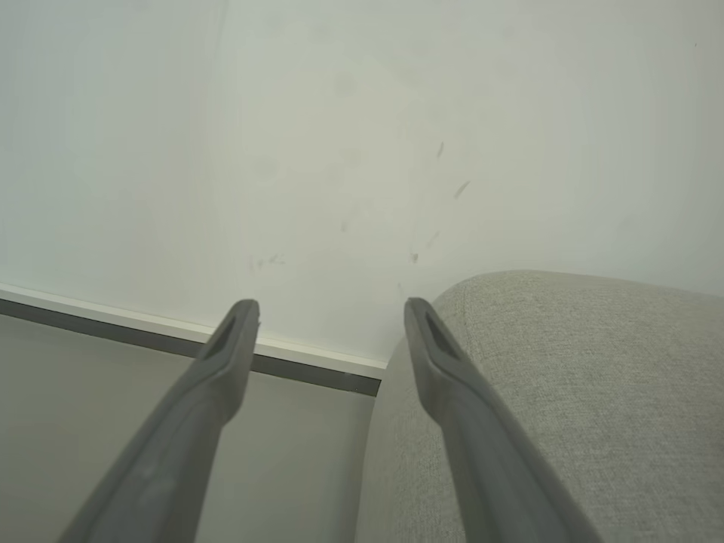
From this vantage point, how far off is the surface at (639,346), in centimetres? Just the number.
19.3

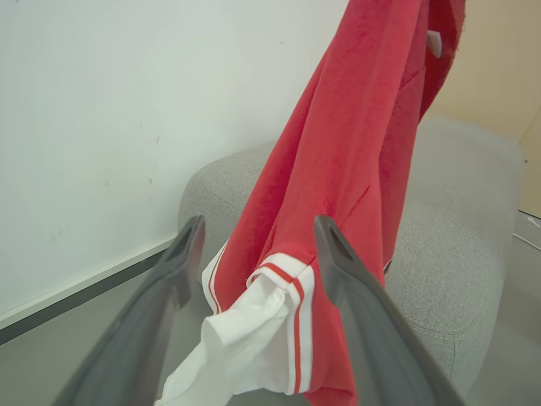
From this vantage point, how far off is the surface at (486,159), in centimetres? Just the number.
68.0

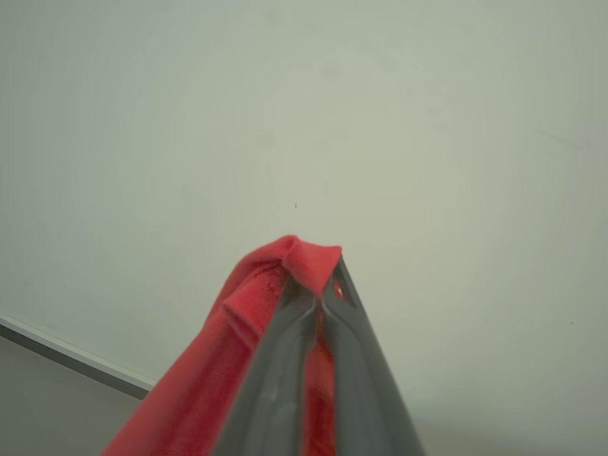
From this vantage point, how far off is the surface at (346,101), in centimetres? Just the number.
53.4

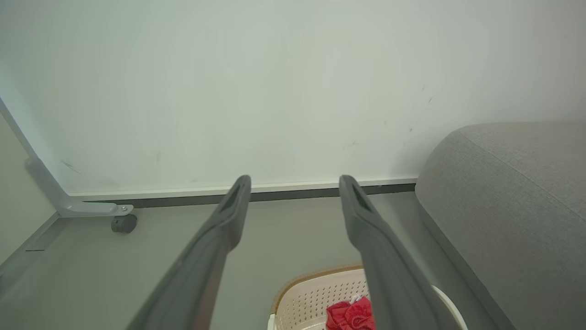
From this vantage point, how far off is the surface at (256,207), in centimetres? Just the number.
72.9

